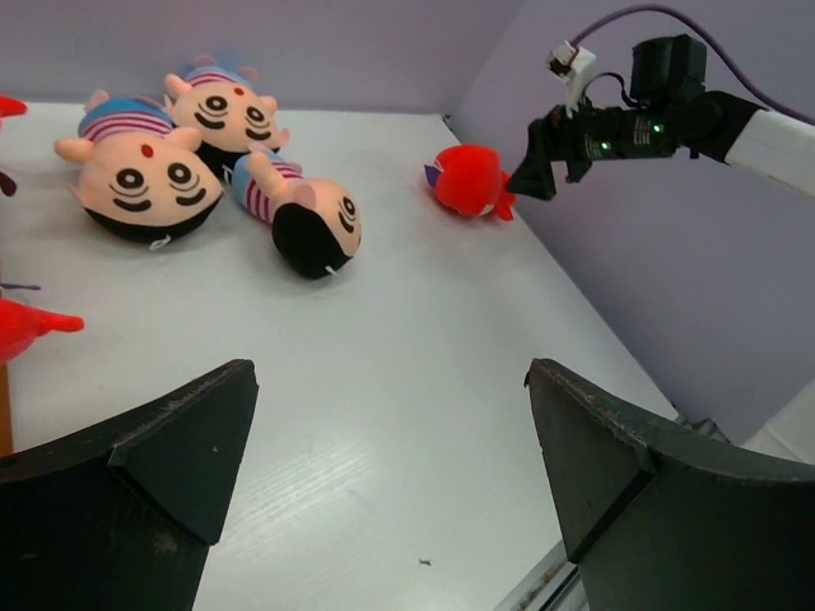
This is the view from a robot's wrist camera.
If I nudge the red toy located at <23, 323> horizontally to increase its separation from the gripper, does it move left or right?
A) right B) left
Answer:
B
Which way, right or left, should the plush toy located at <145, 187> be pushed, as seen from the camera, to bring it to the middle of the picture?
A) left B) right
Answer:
B
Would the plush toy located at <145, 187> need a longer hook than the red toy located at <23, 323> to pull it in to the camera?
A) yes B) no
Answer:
A
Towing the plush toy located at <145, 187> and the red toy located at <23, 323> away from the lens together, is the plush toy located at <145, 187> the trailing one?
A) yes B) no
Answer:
B
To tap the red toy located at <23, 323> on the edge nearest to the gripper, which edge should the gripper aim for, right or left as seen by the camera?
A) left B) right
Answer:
B
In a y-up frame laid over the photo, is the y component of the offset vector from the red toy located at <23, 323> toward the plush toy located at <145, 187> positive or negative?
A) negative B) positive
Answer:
B
